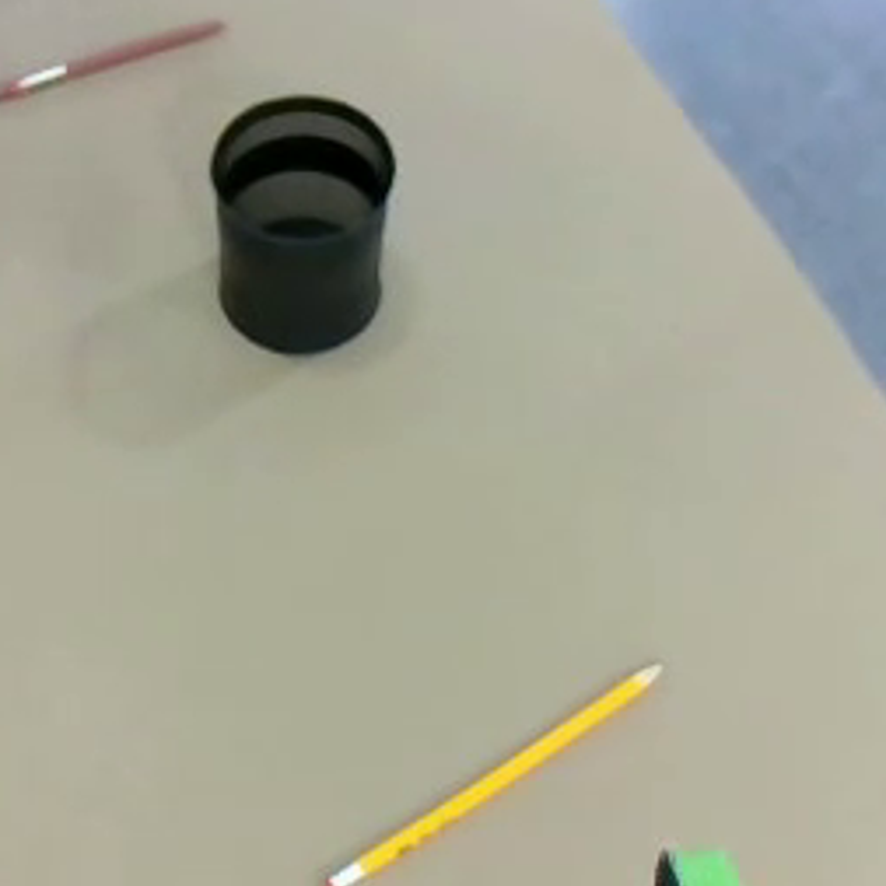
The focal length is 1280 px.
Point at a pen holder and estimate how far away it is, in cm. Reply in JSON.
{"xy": [302, 166], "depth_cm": 60.0}
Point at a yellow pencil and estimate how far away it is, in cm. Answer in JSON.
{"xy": [635, 684], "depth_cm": 55.6}
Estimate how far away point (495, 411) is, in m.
0.612
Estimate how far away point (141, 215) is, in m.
0.656
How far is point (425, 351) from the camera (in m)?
0.625
